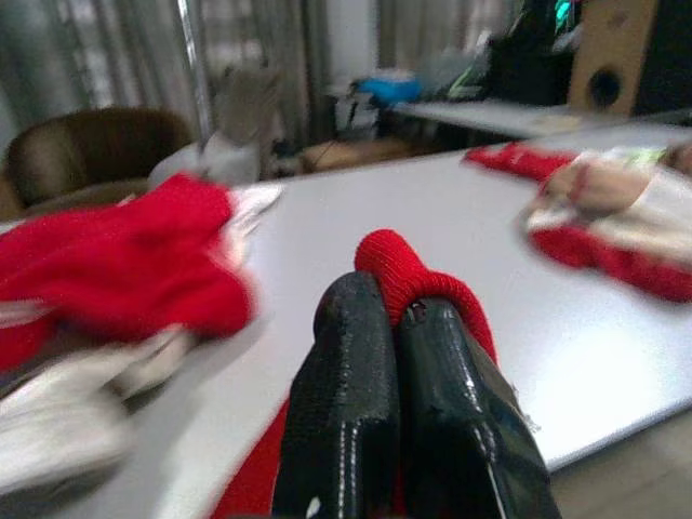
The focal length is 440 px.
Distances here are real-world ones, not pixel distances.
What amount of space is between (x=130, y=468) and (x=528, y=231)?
500mm

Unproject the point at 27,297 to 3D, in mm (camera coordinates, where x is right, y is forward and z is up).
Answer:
(-182, 249, -22)

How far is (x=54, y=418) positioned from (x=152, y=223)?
8.64 inches

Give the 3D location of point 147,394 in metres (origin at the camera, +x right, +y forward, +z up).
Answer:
(-0.153, 0.336, -0.103)

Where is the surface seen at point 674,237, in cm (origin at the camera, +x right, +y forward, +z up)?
(35.2, 47.5, 2.4)

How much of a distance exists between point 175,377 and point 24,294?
0.13 meters

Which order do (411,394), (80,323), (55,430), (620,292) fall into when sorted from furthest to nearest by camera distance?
(620,292) > (80,323) > (55,430) > (411,394)

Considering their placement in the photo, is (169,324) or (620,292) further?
(620,292)

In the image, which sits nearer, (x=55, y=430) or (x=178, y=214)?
(x=55, y=430)

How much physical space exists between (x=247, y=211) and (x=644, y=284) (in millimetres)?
506

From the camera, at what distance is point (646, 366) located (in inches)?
13.24

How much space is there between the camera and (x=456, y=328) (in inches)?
2.78

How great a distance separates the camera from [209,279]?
1.259ft

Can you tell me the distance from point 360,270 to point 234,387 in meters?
0.28

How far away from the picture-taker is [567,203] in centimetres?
54.9

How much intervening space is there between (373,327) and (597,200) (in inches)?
21.19

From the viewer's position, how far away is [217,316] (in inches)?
14.67

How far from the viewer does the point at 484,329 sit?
80 mm

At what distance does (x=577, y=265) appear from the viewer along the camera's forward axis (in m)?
0.48

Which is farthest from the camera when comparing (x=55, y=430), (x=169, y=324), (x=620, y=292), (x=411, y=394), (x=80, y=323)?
(x=620, y=292)

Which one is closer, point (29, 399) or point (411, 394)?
point (411, 394)

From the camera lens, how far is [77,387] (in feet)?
0.78

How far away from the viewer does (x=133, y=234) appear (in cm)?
35.4
